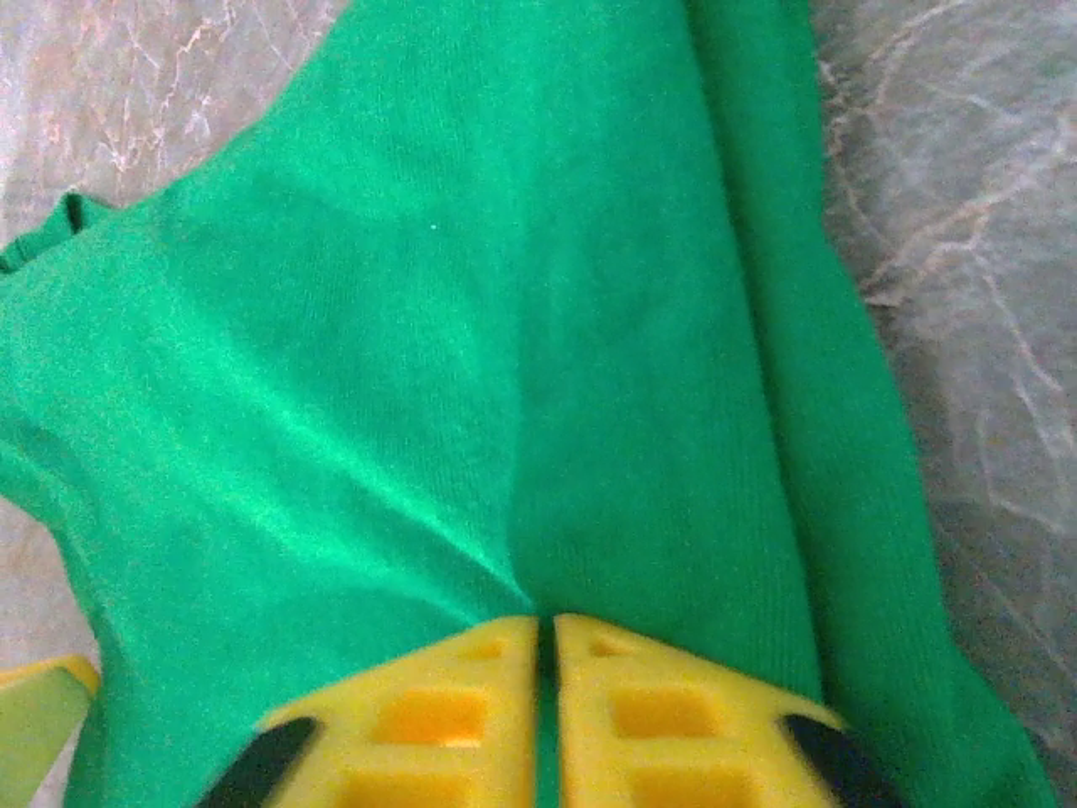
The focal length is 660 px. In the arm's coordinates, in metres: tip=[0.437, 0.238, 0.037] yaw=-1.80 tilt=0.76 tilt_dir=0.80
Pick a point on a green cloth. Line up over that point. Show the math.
Green cloth: pixel (498, 335)
Spot straight below the gripper: (573, 631)
Gap right in the picture ≈ -0.016 m
Gap up in the picture ≈ 0.045 m
Picture right, in the arm's axes = (cos(yaw), sin(yaw)) = (cos(-1.80), sin(-1.80)) = (-0.227, -0.974)
Picture up, in the arm's axes = (-sin(yaw), cos(yaw)) = (0.974, -0.227)
Move = gap right × picture right + gap up × picture up = -0.016 × (-0.227, -0.974) + 0.045 × (0.974, -0.227) = (0.047, 0.005) m
Goal = tip + move = (0.437, 0.238) + (0.047, 0.005) = (0.484, 0.243) m
Length of the move = √(0.047² + 0.005²) = 0.047 m
Lined up before the move (within 0.02 m)? 0.047 ≥ 0.02, so no
